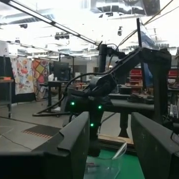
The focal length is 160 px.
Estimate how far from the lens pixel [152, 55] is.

Approximately 53.1 cm

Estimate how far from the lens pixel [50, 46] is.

Approximately 565.9 cm

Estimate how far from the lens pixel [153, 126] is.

Approximately 8.1 cm

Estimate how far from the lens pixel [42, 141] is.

Approximately 284.5 cm

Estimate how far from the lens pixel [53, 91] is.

Approximately 510.4 cm

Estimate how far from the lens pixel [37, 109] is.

Approximately 511.9 cm

